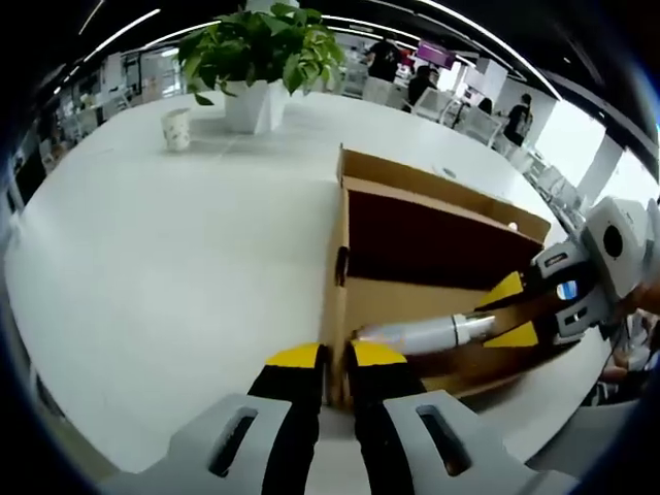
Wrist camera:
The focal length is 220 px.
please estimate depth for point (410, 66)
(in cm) 273.7 cm
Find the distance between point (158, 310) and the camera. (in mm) 158 mm
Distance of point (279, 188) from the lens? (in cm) 30.2 cm
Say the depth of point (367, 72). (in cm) 209.8 cm
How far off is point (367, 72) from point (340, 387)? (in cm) 304.9 cm
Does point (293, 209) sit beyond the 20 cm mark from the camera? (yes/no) yes
